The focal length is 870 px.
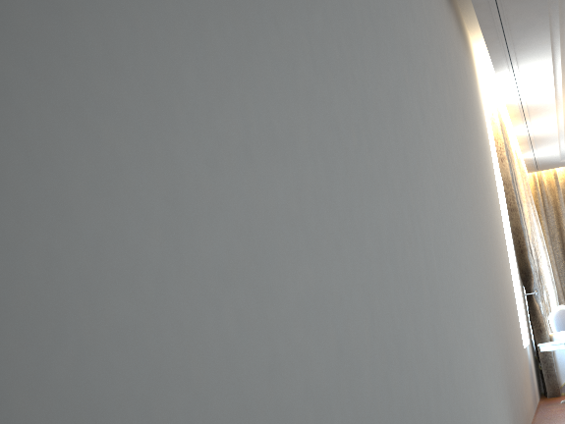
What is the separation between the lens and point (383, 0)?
166 inches

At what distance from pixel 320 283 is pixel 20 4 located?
4.23 feet

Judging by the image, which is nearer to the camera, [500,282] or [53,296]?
[53,296]

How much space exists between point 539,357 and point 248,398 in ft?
35.4

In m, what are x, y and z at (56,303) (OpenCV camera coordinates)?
(-0.29, 0.12, 1.13)

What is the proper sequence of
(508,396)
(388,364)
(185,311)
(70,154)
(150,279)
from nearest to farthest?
(70,154)
(150,279)
(185,311)
(388,364)
(508,396)

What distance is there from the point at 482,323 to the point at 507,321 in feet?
7.87

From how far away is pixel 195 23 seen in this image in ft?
5.81

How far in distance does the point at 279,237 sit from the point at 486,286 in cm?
514

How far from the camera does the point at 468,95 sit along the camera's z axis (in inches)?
332

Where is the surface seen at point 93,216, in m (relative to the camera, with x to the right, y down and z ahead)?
(-0.27, 0.01, 1.26)

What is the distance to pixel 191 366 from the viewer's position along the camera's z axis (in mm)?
1472

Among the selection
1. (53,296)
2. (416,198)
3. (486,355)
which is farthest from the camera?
(486,355)

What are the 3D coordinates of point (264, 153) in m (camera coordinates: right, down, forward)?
(-0.04, -0.14, 2.05)

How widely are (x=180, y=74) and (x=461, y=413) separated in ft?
10.4

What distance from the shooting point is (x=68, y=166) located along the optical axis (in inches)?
48.1

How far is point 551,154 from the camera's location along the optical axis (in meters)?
16.1

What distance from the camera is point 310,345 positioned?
6.95 feet

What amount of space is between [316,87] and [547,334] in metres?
10.0

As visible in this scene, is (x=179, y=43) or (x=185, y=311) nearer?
(x=185, y=311)

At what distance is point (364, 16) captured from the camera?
3.63 metres

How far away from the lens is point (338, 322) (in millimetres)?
2404

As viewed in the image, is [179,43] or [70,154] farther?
[179,43]
